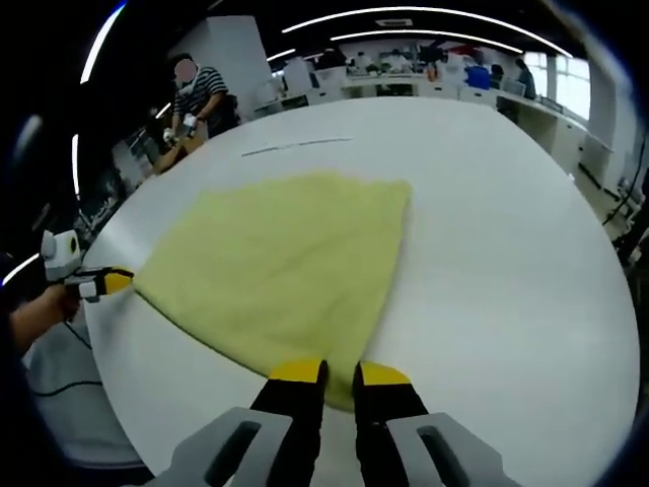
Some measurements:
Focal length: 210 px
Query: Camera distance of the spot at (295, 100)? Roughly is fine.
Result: 216 cm.
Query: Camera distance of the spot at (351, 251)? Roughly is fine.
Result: 17 cm.
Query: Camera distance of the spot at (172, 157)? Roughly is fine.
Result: 89 cm.
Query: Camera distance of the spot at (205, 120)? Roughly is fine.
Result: 106 cm.
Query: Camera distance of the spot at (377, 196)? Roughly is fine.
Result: 21 cm.
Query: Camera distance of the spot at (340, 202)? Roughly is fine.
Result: 21 cm.
